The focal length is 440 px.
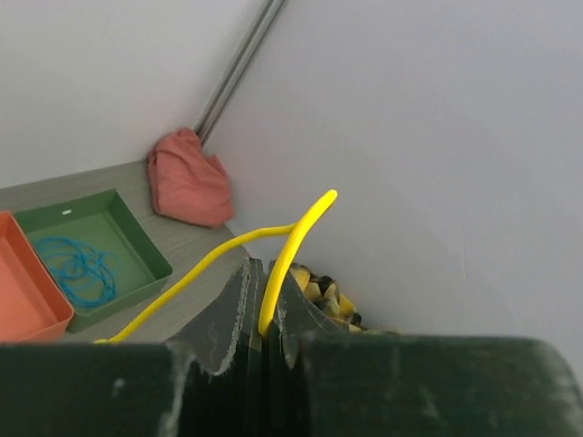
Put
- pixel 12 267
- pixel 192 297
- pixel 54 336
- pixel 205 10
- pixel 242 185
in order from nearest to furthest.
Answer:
pixel 54 336 < pixel 12 267 < pixel 205 10 < pixel 192 297 < pixel 242 185

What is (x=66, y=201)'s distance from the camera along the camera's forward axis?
713mm

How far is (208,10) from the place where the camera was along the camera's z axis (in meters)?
0.74

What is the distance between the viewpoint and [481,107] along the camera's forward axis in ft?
2.22

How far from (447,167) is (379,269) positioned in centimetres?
23.3

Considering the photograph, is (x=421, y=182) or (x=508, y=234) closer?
(x=508, y=234)

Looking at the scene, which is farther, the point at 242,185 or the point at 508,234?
the point at 242,185

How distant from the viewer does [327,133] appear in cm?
83.6

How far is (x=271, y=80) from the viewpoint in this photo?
0.88 meters

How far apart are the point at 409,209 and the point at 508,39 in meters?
0.30

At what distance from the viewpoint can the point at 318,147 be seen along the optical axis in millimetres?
855

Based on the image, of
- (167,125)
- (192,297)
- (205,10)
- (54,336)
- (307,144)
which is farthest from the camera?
(167,125)

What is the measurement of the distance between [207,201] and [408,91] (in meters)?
0.45

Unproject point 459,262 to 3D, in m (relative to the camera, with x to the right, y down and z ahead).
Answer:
(0.285, 0.074, 0.758)

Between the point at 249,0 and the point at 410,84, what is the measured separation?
0.33 m

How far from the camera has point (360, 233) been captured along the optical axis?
852 mm

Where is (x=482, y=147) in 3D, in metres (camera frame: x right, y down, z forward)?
(0.295, -0.110, 0.692)

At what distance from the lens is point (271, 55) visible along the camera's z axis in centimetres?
86.0

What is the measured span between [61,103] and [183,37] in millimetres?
233

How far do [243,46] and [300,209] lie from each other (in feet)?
1.13

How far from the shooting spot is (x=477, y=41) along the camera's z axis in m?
0.66

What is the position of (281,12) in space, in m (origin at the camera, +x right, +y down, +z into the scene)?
(-0.019, -0.387, 0.822)

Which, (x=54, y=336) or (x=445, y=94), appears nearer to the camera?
(x=54, y=336)
